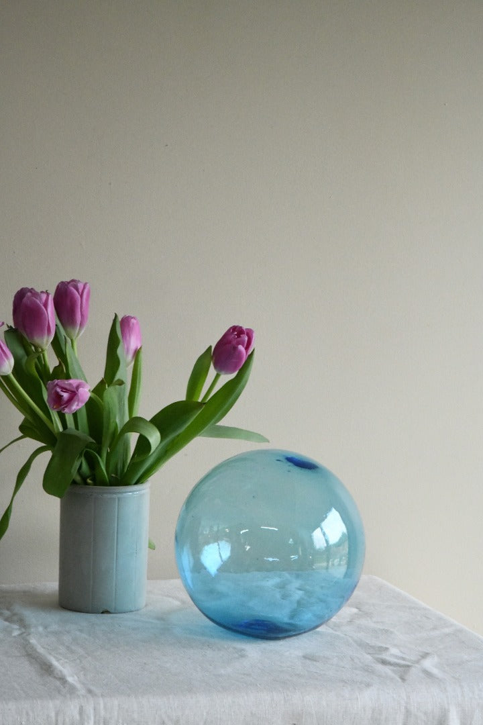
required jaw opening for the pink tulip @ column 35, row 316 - 0.05 m.
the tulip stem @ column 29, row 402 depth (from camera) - 1.68 m.
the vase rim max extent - 0.11 m.
